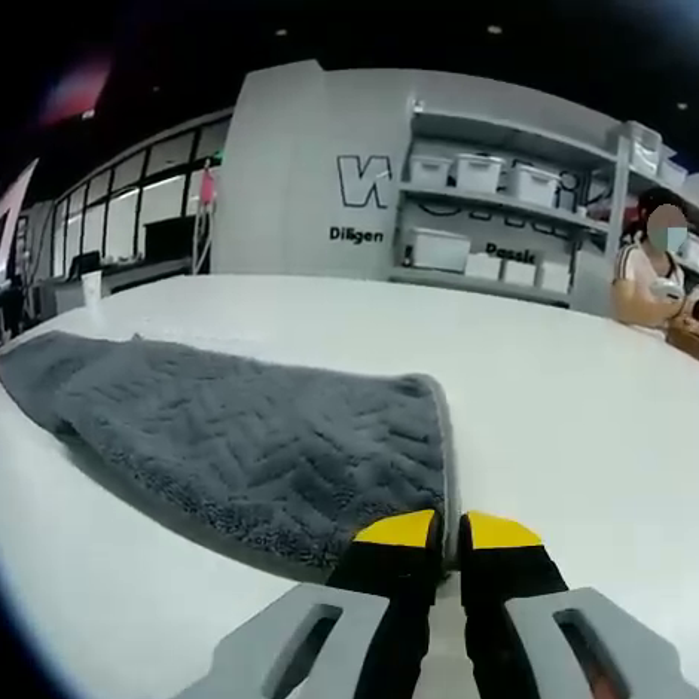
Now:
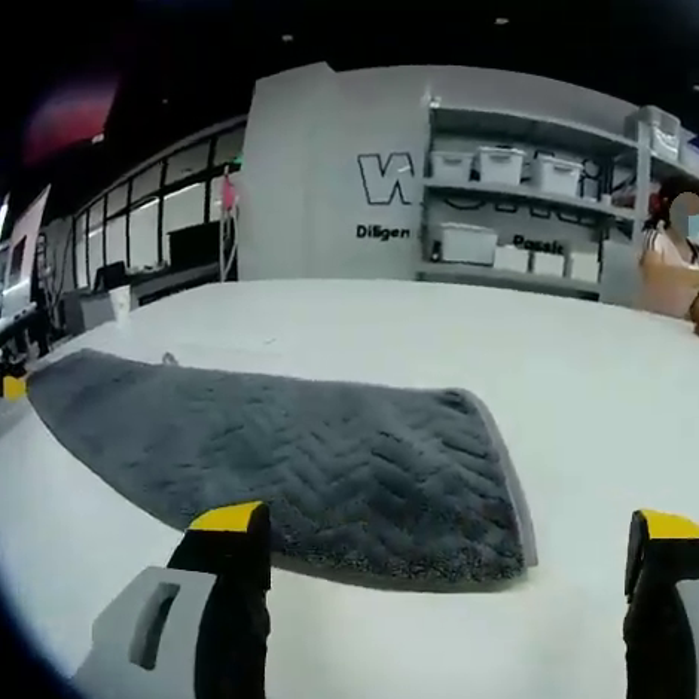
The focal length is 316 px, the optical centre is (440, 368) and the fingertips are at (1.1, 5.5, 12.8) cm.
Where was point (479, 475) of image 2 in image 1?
[419, 463]
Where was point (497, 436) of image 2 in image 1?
[445, 418]
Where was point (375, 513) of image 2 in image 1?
[298, 494]
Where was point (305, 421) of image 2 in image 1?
[252, 399]
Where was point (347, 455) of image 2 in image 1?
[283, 434]
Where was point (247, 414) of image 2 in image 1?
[198, 389]
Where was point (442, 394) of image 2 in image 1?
[398, 380]
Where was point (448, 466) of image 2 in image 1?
[387, 453]
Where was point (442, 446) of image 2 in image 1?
[386, 434]
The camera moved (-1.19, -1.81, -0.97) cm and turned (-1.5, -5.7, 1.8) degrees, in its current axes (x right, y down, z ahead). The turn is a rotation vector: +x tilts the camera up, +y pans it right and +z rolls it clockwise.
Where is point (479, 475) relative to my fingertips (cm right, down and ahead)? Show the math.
Match in image 1: (419, 463)
Lens distortion: too large to triangulate
Depth ≈ 16.9 cm
Right of the camera ≈ 2.2 cm
Down from the camera ≈ 6.0 cm
Offset = (right, down, depth) − fingertips = (2.2, 6.0, 16.9) − (1.1, 5.5, 12.8) = (1.1, 0.5, 4.1) cm
Would the fingertips close on that exact spot? no
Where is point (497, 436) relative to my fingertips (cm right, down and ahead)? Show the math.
Match in image 1: (445, 418)
Lens distortion: small
Without the rotation = (445, 418) rotated by (1.5, 5.7, -1.8) degrees = (478, 409)
Disparity in y = 409 − 436 = -27 px
Pixels from centre = 409 − 368 = 41 px
Depth = (focal length × move down − pixels from centre × move ahead) ÷ disparity = (316 × (-1.81) − 41 × (-0.97)) ÷ (-27) = (-571.96 − (-39.77)) ÷ (-27) = -532.19 ÷ (-27) = 19.7 cm
Right of the camera ≈ 3.7 cm
Down from the camera ≈ 4.3 cm
Offset = (right, down, depth) − fingertips = (3.7, 4.3, 19.7) − (1.1, 5.5, 12.8) = (2.6, -1.2, 6.9) cm
Would the fingertips close on that exact spot? no
